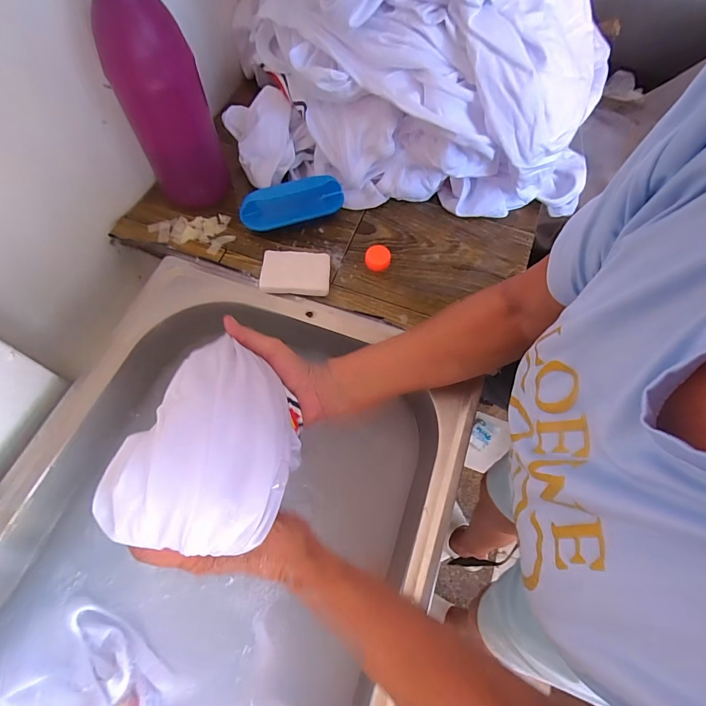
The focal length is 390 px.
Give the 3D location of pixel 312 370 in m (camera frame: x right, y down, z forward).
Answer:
(-0.040, 0.019, 0.385)

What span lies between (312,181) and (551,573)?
1.487ft

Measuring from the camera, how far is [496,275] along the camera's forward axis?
1.605 ft

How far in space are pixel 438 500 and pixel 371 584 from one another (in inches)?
4.07

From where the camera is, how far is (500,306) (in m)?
0.369

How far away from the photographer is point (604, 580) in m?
0.178

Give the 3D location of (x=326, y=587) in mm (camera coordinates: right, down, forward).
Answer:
(-19, 172, 273)

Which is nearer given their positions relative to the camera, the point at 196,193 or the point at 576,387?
the point at 576,387

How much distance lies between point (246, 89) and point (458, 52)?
0.412 m

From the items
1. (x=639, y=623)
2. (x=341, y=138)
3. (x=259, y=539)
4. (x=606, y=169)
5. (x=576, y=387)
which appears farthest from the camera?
(x=606, y=169)

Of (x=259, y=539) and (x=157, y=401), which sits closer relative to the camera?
(x=259, y=539)

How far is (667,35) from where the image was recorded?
0.919 m

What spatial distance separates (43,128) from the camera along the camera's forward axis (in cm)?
48.5

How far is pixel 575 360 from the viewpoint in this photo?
0.221 metres

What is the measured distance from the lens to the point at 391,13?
0.388 metres

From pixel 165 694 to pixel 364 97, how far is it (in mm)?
617

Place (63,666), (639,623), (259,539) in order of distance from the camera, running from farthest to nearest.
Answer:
(63,666), (259,539), (639,623)

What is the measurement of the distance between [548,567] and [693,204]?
19.8 centimetres

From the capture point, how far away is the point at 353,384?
38.4 centimetres

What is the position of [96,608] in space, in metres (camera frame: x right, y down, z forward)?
(-0.241, 0.241, 0.351)

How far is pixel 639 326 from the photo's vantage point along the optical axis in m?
0.179

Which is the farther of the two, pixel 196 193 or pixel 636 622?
pixel 196 193

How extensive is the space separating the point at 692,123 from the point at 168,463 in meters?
0.330
